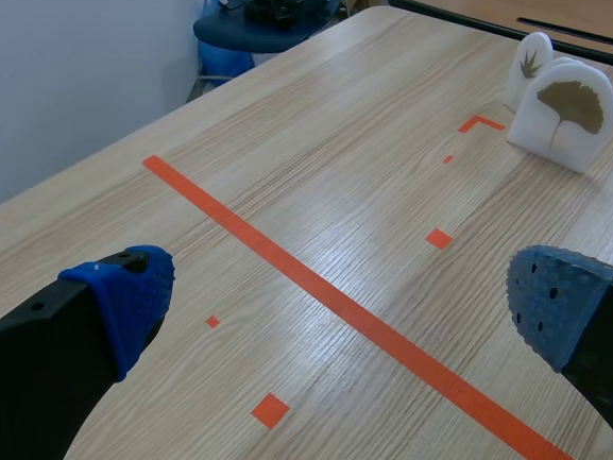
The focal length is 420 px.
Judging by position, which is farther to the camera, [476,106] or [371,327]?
[476,106]

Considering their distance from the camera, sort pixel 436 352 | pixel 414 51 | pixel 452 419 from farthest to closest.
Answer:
pixel 414 51, pixel 436 352, pixel 452 419

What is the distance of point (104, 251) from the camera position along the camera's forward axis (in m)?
0.404

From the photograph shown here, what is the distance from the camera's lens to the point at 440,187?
0.435 metres

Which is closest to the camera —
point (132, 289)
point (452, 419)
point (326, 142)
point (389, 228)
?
point (132, 289)

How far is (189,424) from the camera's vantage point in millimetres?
288

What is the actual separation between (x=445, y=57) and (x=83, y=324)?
651 millimetres

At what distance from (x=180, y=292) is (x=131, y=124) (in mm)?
1182

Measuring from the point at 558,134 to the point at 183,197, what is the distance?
1.342 feet

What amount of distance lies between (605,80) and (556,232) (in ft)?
0.486

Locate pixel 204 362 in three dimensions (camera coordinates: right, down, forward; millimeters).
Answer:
(-79, 103, 319)

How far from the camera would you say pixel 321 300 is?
13.82 inches

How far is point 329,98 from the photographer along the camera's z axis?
564 mm

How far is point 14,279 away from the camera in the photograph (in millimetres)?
385

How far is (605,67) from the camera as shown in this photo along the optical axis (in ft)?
1.905

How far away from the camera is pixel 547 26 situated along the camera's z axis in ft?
2.196

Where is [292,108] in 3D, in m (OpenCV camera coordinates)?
(-0.018, -0.158, 0.552)

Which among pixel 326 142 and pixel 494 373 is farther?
pixel 326 142

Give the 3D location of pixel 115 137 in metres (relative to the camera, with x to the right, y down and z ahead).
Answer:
(-0.587, -0.284, 1.291)

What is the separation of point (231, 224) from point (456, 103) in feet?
1.091

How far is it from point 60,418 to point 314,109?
0.510 meters

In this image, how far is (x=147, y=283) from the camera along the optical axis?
4.01 inches
